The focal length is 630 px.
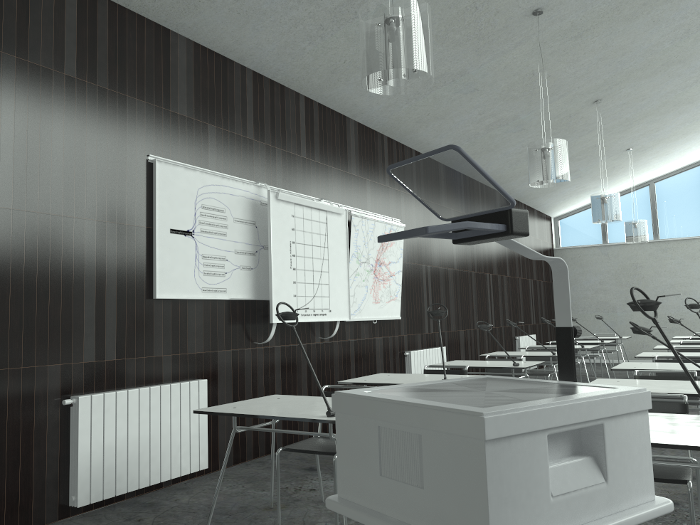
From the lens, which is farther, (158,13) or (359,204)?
(359,204)

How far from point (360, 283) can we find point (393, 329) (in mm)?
1011

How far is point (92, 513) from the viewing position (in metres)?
3.76

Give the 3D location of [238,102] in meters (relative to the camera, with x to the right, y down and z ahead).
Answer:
(-0.93, -1.33, 5.26)

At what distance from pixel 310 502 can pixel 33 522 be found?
5.09ft

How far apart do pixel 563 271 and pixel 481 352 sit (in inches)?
322

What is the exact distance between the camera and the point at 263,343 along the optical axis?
17.0 ft

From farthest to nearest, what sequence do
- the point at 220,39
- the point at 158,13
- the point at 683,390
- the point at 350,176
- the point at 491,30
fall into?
the point at 350,176, the point at 491,30, the point at 220,39, the point at 158,13, the point at 683,390

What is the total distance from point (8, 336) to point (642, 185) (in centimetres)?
1311

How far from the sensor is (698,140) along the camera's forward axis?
11469mm

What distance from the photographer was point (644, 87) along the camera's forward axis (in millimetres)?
8323

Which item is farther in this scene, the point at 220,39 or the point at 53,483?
the point at 220,39

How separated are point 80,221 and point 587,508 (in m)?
3.40

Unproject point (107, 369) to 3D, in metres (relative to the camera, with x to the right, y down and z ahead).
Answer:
(-1.51, 0.67, 3.93)

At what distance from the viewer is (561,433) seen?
4.54 feet

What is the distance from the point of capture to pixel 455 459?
1.23 m

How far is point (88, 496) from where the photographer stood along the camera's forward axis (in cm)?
369

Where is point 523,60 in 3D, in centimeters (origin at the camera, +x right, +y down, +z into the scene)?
(184, -214, 667)

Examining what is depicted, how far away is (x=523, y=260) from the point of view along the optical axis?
12.0 meters

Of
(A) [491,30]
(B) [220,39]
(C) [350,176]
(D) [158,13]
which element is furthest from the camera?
(C) [350,176]

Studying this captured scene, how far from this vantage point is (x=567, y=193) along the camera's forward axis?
41.3ft

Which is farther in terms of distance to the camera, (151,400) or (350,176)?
(350,176)

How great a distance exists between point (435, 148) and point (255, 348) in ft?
14.2
